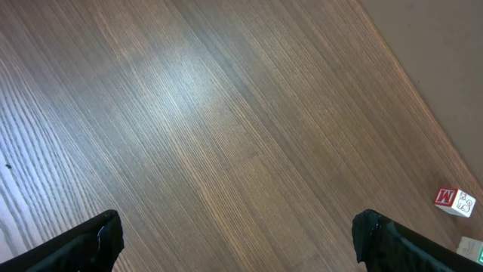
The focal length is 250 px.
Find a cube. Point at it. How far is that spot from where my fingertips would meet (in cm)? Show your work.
Where the fingertips would meet: at (239, 223), depth ≈ 9.5 cm
Cube: at (453, 200), depth ≈ 34.9 cm
Ahead = object depth - fingertip depth = 34.9 - 9.5 = 25.4 cm
Right of the fingertips ≈ 30.6 cm
Down from the fingertips ≈ 5.8 cm
Distance = √(ahead² + right² + down²) = √(25.4² + 30.6² + 5.8²) = 40.2 cm
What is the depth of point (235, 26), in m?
0.38
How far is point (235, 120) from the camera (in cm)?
35.9
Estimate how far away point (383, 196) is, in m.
0.37
